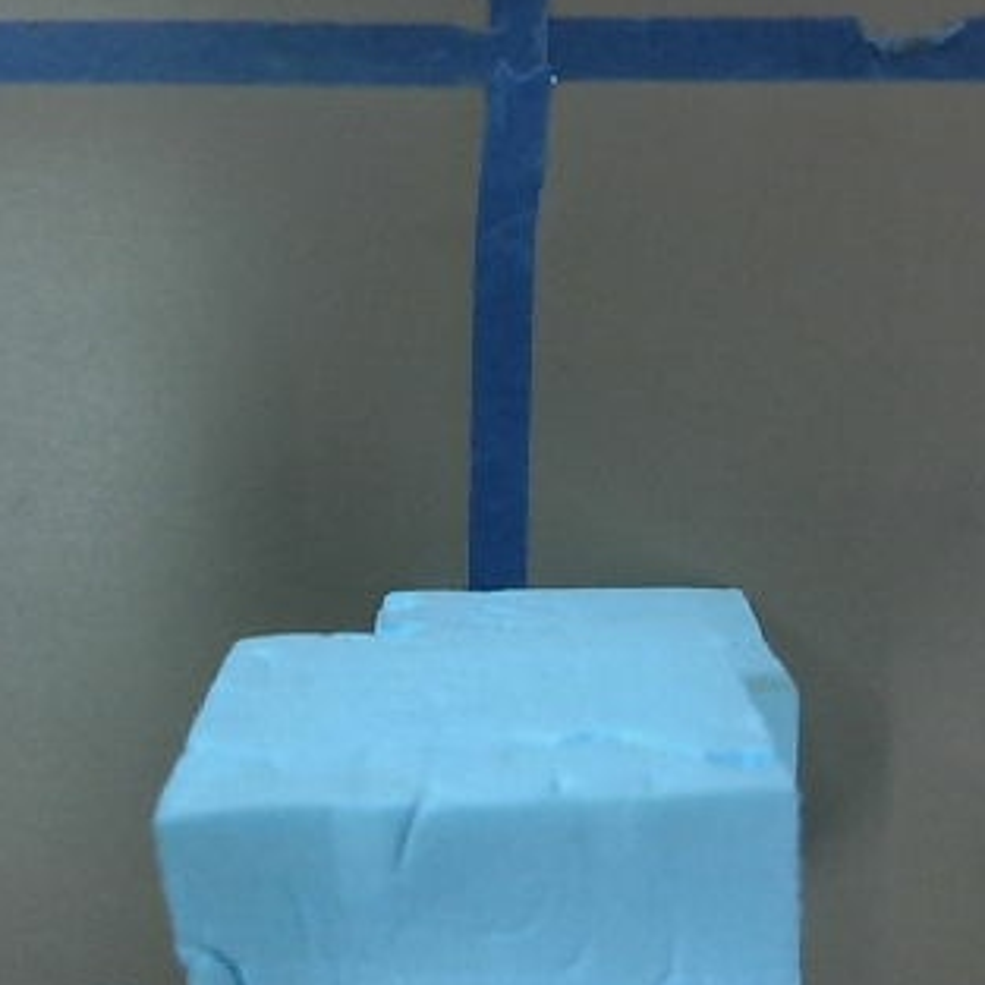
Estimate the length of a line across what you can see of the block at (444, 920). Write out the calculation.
Real size ≈ 6.2 cm
Opposite edges: (173, 925), (799, 915)
Size in pixels = √((799 - 173)² + (925 - 915)²) = 626 px
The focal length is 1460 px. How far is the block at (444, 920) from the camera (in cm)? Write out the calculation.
Depth = focal length × real size / size in pixels = 1460 × 6.2 / 626 = 14.5 cm
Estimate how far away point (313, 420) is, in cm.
24.8
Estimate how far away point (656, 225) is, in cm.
23.9
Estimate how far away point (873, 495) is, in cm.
24.5
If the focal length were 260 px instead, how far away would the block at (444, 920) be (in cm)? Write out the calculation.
Depth = focal length × real size / size in pixels = 260 × 6.2 / 626 = 2.6 cm
